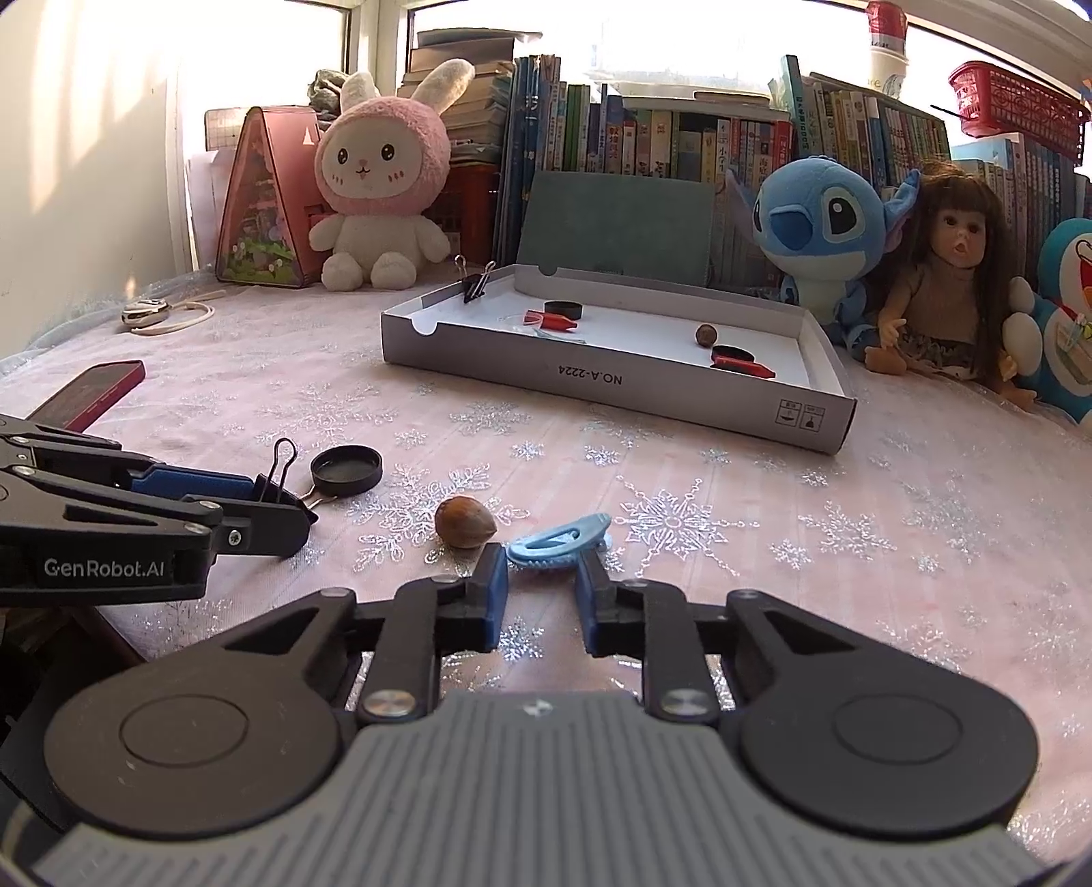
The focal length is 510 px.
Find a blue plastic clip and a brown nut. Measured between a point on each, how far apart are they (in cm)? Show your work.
Blue plastic clip: at (560, 543), depth: about 16.8 cm
Brown nut: at (466, 522), depth: about 18.0 cm
Difference in the image plane: about 3.4 cm
Depth difference = 18.0 - 16.8 = 1.2 cm
Straight-line distance = sqrt(difference in the image plane^2 + depth difference^2) = sqrt(3.4^2 + 1.2^2) = 3.6 cm
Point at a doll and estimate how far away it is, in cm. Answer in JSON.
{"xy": [956, 273], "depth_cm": 36.2}
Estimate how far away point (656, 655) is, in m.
0.070
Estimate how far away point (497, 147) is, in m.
0.573
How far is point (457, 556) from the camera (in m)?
0.183
